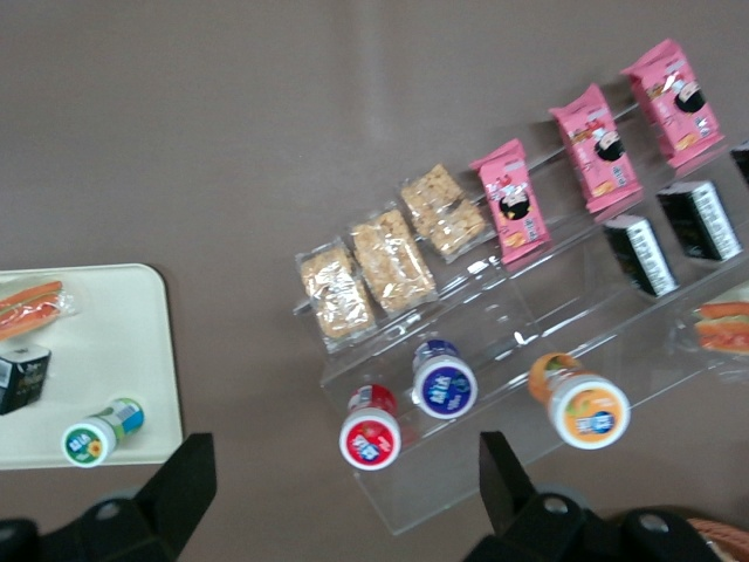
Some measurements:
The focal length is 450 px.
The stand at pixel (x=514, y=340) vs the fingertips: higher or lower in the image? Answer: Higher.
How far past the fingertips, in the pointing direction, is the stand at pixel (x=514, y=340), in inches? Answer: Approximately 15.6 in.
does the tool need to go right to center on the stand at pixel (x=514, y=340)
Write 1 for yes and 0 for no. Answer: 1
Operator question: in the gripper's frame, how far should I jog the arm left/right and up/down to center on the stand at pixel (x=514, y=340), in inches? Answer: Right: 6.8 in, then down: 2.8 in.
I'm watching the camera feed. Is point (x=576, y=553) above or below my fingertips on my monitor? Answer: Below.
